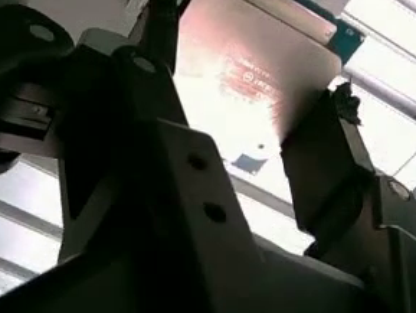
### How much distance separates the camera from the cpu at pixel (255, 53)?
roughly 14.3 cm

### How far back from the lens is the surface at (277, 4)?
roughly 13.8 cm

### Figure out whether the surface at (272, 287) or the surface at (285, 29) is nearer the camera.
the surface at (272, 287)

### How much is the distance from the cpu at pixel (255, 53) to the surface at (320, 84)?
roughly 1.9 cm

